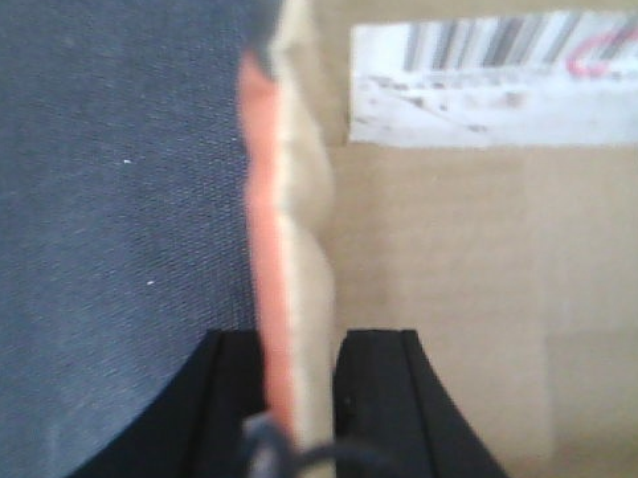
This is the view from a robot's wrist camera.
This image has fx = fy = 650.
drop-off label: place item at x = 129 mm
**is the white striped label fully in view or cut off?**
it's cut off by the right side of the photo.

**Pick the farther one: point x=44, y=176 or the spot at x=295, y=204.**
Point x=44, y=176.

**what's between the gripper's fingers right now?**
the dark fingers are on either side of the edge of a tan, cardboard-like object with an orange-red strip.

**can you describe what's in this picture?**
it's a blurry close-up with a dark blue-grey, fabric-like surface on the left and a tan, cardboard-like object on the right. a white label with dark stripes and a pinkish mark is near the top right, and an orange-red strip runs down the tan object's left edge. two dark gripper fingers come in from the bottom.

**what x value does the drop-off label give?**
it gives x = 129 mm.

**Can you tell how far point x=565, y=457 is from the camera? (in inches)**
Roughly 9.2 in.

